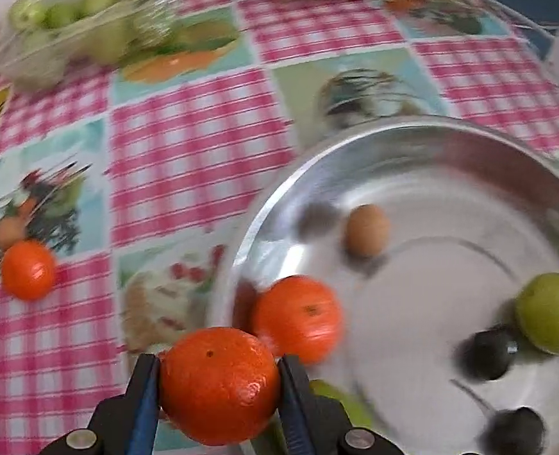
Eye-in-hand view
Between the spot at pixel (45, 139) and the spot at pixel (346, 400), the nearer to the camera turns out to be the spot at pixel (346, 400).
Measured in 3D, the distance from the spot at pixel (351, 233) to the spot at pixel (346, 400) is 8.3 cm.
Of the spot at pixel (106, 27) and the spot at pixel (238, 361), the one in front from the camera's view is the spot at pixel (238, 361).
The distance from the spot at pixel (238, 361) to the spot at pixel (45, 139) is 27.1 cm.
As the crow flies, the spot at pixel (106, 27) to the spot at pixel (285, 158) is 18.7 cm.
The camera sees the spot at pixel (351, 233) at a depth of 19.8 cm.
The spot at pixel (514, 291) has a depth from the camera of 19.3 cm.
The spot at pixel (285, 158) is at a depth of 24.4 cm.
